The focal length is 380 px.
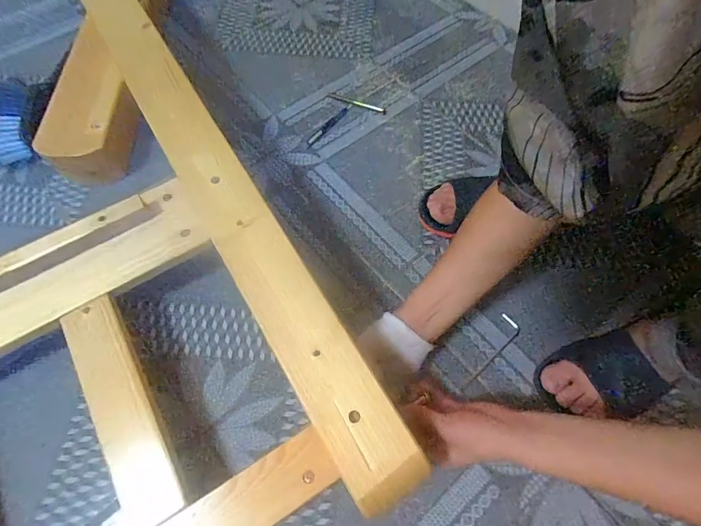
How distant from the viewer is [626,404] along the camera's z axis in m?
0.425

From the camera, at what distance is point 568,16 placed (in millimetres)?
199

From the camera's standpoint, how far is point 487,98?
2.242 feet

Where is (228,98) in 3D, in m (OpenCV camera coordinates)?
(-0.217, -0.292, 0.665)

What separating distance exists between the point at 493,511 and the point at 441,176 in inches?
18.26

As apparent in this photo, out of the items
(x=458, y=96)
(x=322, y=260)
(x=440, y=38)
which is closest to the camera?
(x=322, y=260)

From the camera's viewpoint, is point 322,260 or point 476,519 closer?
point 476,519

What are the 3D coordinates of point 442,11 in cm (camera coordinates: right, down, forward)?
(19.4, -53.4, 79.6)

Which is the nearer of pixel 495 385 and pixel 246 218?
pixel 246 218

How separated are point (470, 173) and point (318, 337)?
40.0 centimetres

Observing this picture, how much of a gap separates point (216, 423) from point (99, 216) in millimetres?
292

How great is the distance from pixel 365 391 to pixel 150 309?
13.36 inches

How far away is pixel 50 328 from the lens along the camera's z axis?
0.446 metres

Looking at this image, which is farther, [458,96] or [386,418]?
[458,96]

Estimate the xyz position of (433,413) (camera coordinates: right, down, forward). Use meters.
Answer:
(0.085, 0.155, 0.386)

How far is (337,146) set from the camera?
639mm

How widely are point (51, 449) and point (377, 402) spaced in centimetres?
40.4

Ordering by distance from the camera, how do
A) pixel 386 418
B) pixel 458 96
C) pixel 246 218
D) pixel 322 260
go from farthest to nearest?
pixel 458 96, pixel 322 260, pixel 246 218, pixel 386 418

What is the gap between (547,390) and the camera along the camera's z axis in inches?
18.33

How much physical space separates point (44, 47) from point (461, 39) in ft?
2.725

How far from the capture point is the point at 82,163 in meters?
0.559

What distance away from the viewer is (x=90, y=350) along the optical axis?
0.425 metres

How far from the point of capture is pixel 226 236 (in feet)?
1.310
